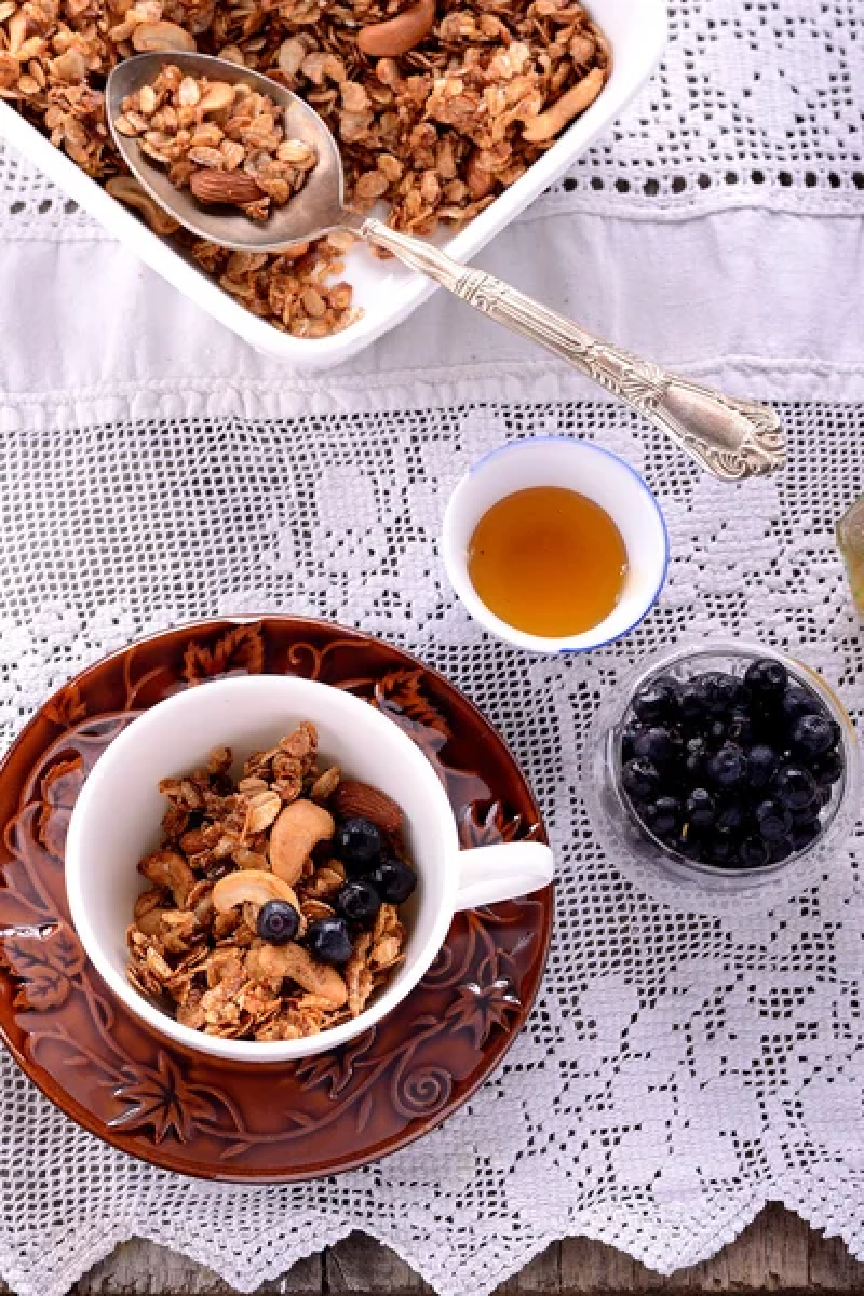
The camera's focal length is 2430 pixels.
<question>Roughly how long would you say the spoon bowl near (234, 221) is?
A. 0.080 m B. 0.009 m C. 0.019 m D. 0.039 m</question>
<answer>A</answer>
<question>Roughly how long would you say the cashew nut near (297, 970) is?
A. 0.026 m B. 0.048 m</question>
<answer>A</answer>
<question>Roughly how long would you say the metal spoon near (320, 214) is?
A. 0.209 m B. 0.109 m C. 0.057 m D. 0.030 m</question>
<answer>A</answer>
